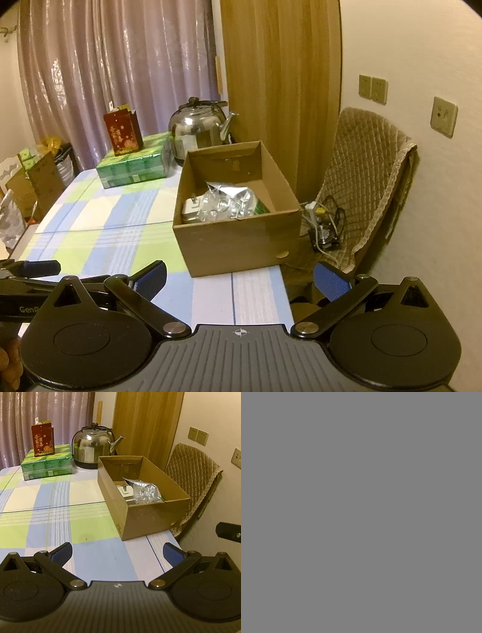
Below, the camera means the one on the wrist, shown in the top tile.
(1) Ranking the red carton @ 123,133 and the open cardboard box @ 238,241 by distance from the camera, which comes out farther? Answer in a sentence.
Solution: It would be the red carton.
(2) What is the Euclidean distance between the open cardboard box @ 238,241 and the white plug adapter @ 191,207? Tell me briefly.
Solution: Roughly 114 mm.
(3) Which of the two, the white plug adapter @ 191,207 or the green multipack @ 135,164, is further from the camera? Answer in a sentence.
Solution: The more distant is the green multipack.
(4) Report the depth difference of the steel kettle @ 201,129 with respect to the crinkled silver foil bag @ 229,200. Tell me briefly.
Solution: 282 mm, approximately.
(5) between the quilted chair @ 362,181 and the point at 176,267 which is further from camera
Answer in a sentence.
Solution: My answer is the quilted chair @ 362,181.
